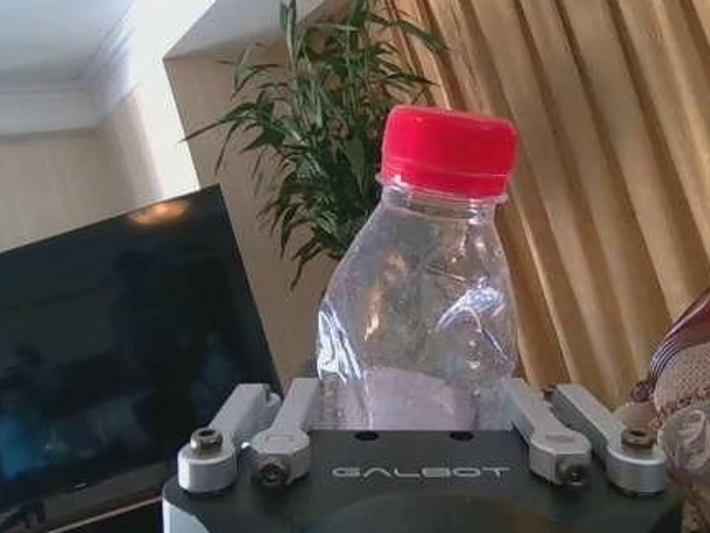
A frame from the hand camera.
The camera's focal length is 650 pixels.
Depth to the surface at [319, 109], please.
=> 200.5 cm.
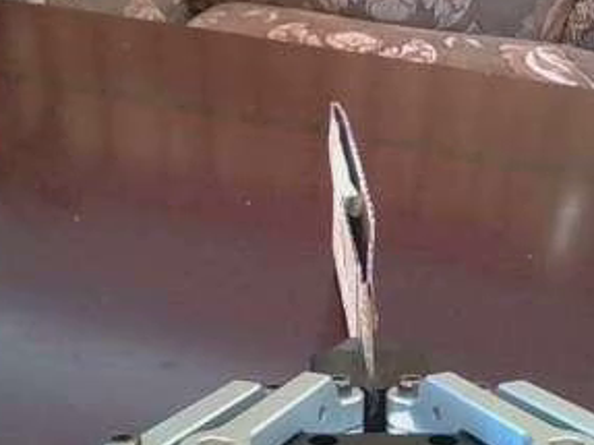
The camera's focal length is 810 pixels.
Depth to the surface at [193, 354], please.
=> 26.2 cm.
